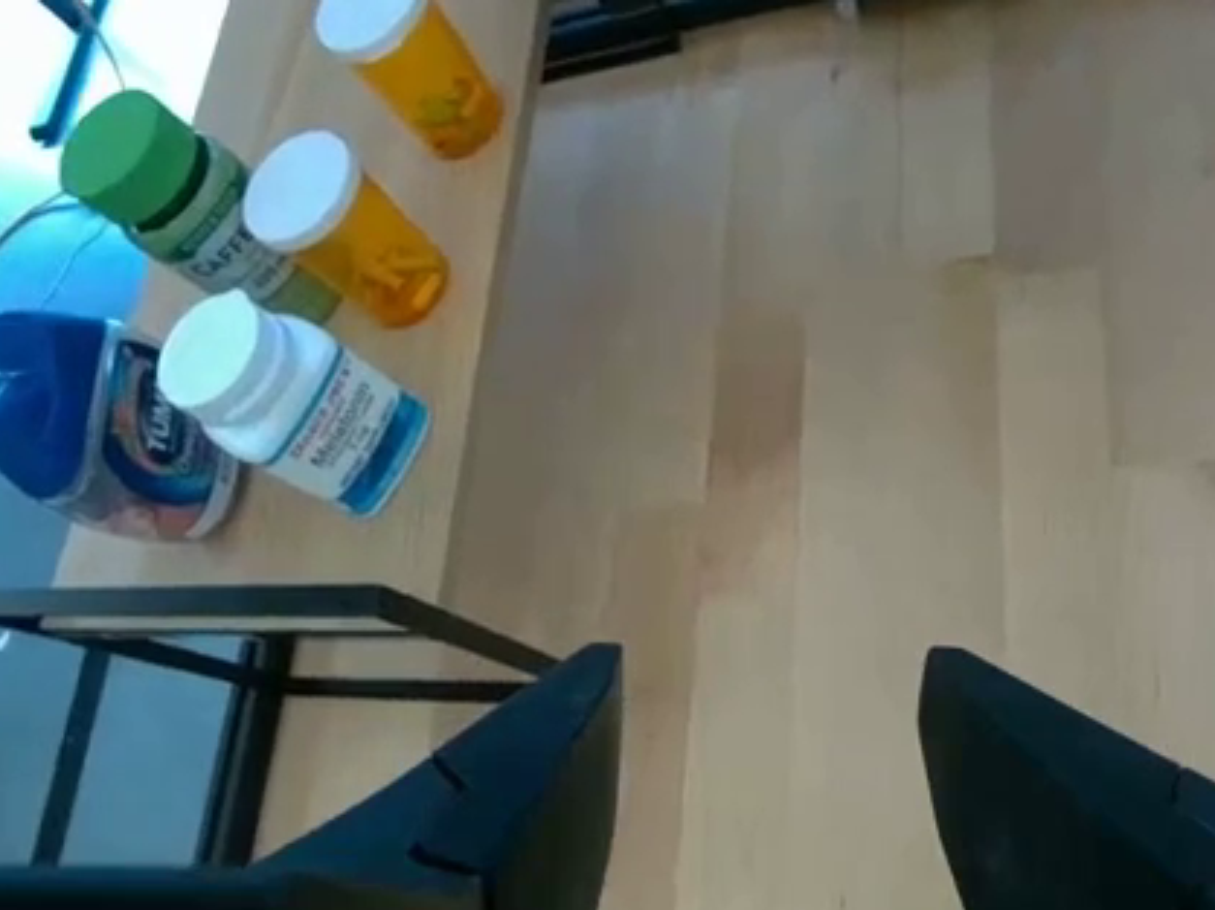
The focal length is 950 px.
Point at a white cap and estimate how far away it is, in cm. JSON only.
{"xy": [306, 184], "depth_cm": 32.0}
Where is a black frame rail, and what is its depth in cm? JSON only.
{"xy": [117, 623], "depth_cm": 34.6}
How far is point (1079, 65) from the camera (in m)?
0.472
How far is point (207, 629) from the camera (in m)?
0.338
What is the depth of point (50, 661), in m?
1.690
